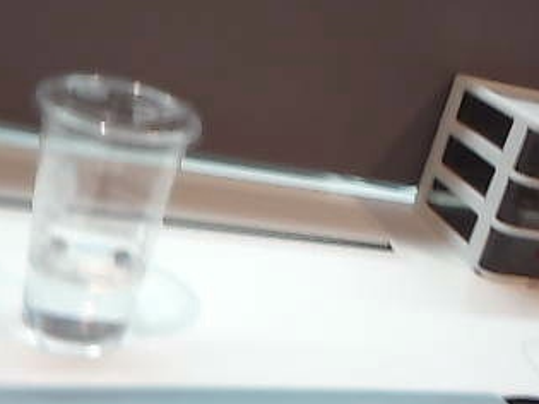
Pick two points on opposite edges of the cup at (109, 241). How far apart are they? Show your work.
Physical size ~ 16.2 cm
Opposite edges: (103, 349), (120, 79)
Size in the image = sqrt((120 - 103)**2 + (349 - 79)**2) = 271 px
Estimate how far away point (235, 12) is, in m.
0.73
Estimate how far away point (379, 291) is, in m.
0.65
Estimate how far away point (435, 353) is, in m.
0.58
